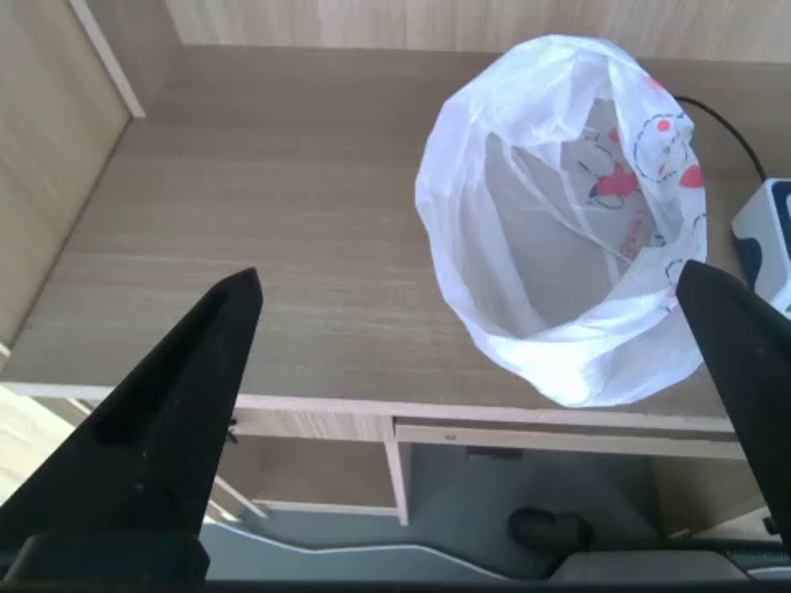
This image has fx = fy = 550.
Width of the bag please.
0.223 m
